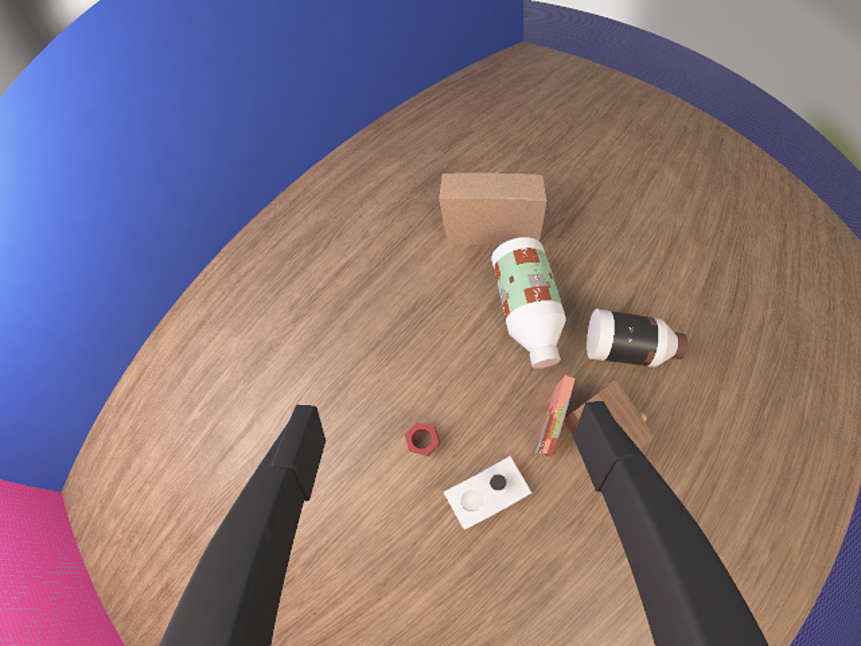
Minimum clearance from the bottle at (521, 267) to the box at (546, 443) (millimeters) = 19 millimeters
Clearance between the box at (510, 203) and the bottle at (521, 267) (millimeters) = 30 millimeters
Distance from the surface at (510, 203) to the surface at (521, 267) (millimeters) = 78 millimeters
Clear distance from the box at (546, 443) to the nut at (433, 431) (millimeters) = 100 millimeters
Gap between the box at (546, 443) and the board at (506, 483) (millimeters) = 24 millimeters
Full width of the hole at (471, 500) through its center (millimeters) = 23 millimeters
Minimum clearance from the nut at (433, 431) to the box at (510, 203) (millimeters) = 237 millimeters
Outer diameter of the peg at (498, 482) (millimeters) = 16 millimeters
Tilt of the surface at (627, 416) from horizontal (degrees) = 0 deg
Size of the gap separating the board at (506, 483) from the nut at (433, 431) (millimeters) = 41 millimeters
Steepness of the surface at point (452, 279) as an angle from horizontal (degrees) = 0 deg
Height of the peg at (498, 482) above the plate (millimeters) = 10 millimeters
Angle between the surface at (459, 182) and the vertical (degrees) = 90 deg
